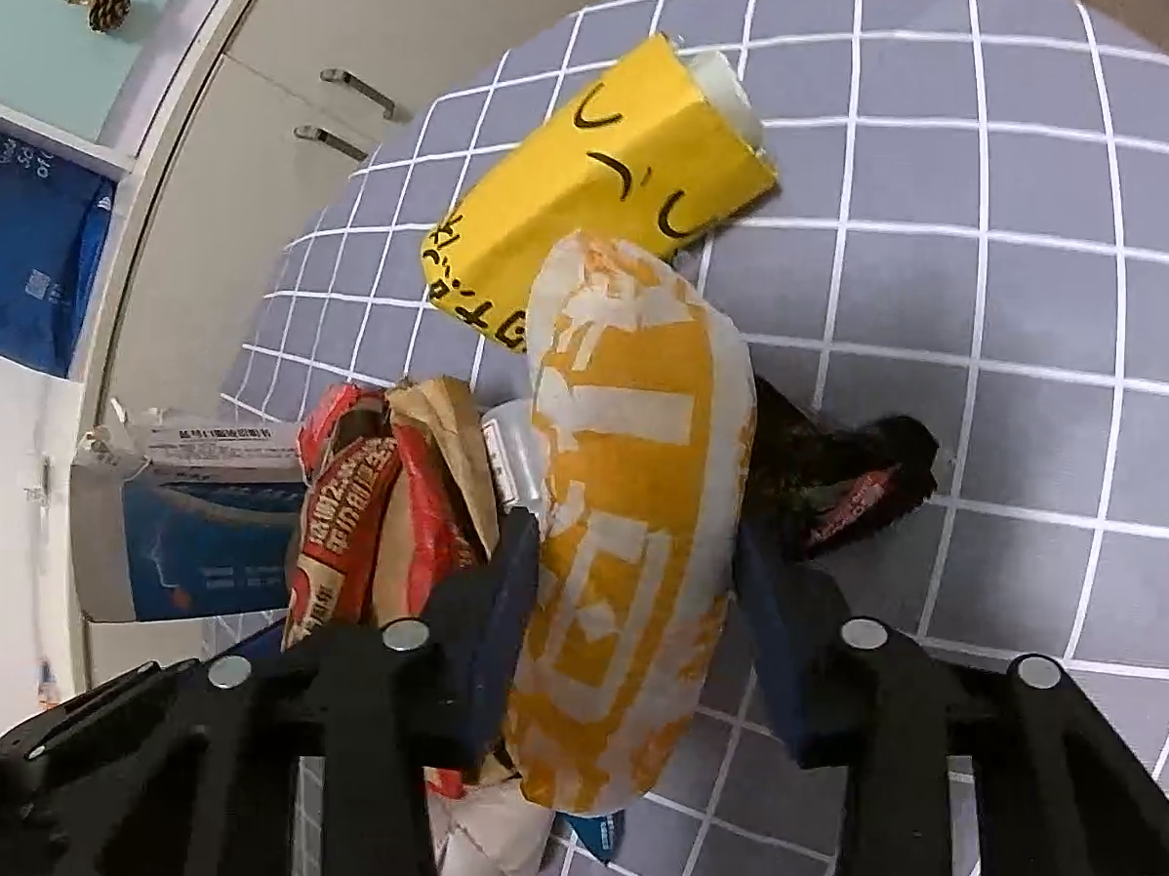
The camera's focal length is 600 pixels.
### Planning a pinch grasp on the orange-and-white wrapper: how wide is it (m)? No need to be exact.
0.04 m

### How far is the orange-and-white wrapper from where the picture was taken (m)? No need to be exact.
0.10 m

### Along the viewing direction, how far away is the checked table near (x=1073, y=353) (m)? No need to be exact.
0.12 m

